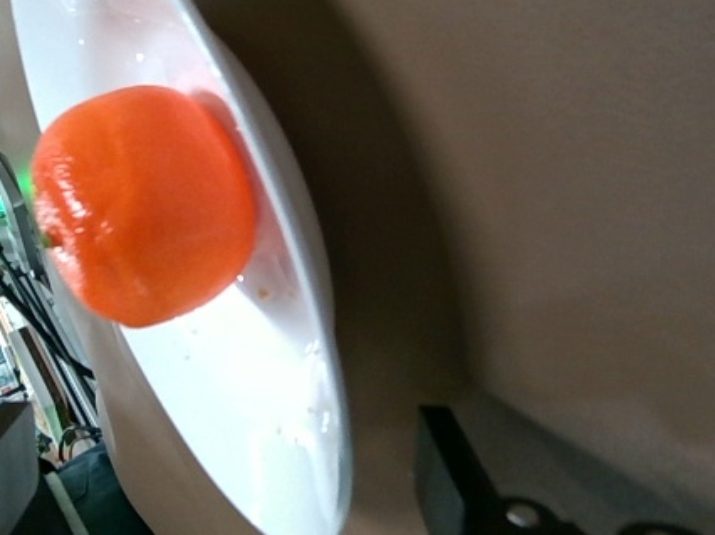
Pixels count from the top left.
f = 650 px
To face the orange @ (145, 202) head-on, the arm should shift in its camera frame up.
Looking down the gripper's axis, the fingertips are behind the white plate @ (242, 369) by 7.6 cm.
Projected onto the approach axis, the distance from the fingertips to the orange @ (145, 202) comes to 1.5 cm.
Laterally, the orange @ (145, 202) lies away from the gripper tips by 2.3 cm left.
